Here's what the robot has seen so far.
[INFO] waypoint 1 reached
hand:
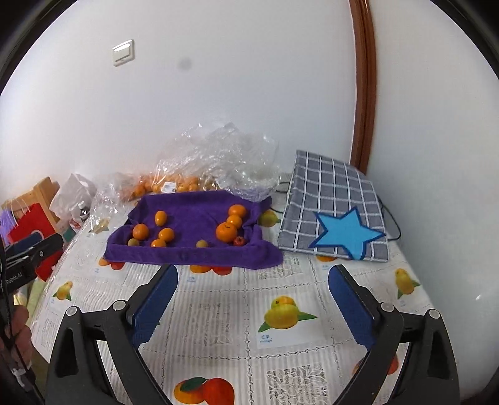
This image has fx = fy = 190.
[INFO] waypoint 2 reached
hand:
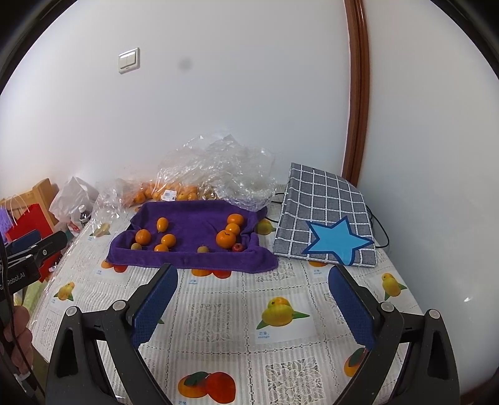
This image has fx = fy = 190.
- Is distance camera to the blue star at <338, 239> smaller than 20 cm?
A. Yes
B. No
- B
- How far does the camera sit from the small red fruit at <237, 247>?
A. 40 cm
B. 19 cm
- A
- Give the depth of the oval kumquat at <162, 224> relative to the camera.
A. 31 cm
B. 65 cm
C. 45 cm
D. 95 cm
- C
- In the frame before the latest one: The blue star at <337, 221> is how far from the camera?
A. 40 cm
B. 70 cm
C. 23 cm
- A
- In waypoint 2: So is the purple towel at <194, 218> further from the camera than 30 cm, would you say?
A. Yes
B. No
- A
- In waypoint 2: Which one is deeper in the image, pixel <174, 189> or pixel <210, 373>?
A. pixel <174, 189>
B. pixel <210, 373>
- A
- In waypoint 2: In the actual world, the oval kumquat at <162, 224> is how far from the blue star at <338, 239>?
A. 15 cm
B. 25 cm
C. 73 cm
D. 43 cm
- D
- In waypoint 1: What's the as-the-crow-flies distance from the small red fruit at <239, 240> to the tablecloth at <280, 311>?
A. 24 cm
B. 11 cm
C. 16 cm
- C
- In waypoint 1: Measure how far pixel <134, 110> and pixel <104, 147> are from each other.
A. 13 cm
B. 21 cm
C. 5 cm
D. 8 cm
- B
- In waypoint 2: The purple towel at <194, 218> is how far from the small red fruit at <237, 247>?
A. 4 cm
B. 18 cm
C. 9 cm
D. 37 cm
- B
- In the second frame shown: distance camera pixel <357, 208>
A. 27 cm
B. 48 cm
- B
